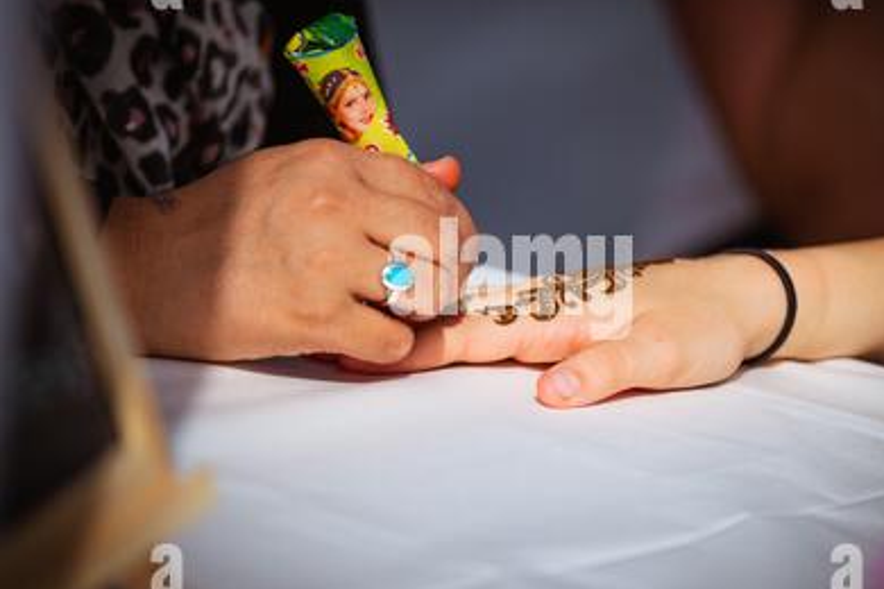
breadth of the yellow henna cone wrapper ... 2.4 centimetres
